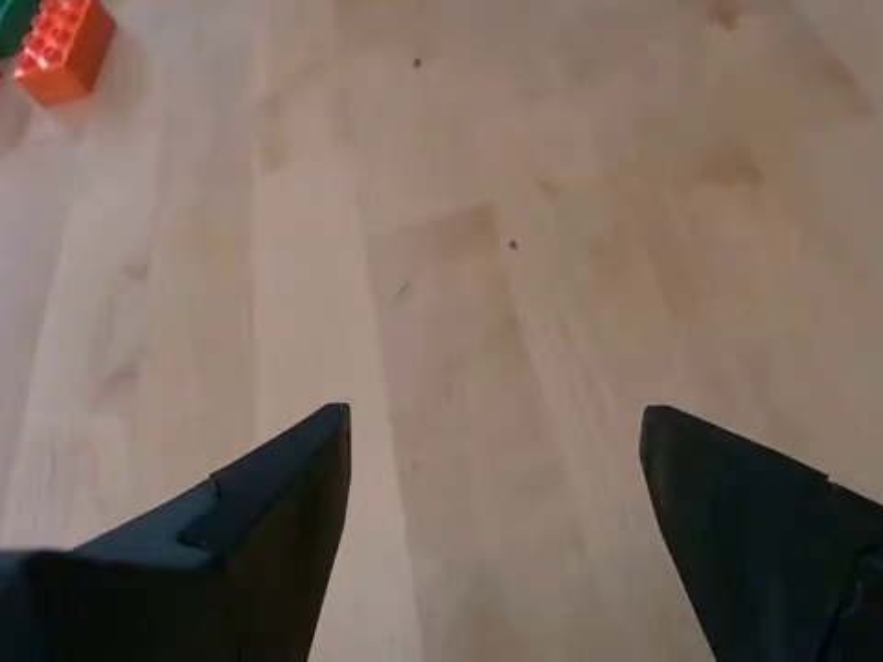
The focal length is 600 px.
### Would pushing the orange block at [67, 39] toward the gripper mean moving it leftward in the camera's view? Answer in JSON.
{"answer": "no"}

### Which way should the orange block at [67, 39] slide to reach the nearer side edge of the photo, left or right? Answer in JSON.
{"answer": "left"}

